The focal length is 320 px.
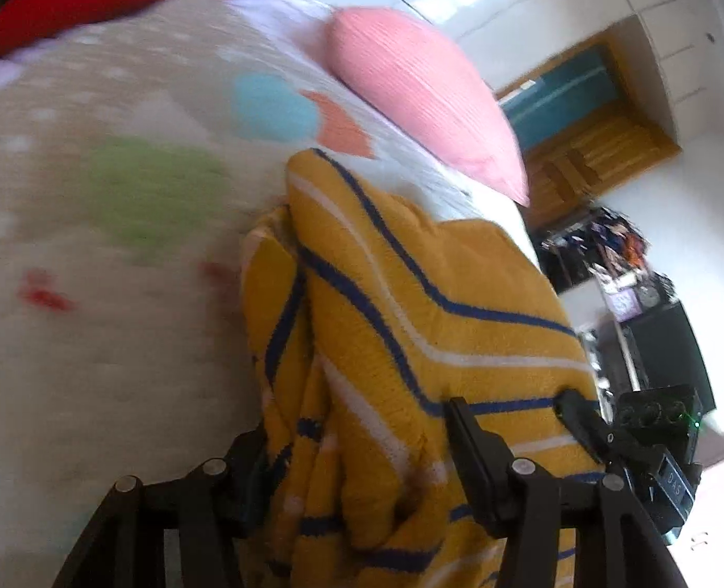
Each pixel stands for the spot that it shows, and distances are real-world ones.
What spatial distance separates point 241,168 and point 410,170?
234mm

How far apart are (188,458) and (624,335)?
2205 millimetres

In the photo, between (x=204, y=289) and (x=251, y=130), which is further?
(x=251, y=130)

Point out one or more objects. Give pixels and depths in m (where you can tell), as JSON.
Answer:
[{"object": "small mustard-yellow knitted sweater", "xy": [413, 336], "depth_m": 0.110}, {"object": "pink pillow", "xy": [425, 100], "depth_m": 0.375}, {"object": "quilted bedspread", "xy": [84, 283]}, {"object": "wooden door", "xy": [596, 141], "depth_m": 2.173}]

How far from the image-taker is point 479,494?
0.068 meters

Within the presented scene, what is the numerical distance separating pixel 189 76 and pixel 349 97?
0.228 m

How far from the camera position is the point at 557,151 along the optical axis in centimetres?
250.3

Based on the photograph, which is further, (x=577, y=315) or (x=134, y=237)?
(x=577, y=315)

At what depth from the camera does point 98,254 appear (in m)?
0.100

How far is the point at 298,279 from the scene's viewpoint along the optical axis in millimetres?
102

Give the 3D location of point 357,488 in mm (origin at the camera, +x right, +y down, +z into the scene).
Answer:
(-1, 50, 72)

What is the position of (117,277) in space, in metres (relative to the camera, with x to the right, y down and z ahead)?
(-0.100, -0.009, 0.103)

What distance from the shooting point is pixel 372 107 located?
1.337ft

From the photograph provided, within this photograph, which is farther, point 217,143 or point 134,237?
point 217,143

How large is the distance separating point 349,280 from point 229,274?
7.7 centimetres

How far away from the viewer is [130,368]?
0.094 metres

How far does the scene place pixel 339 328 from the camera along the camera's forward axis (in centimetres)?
9.0

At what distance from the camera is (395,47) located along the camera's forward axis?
1.026 ft
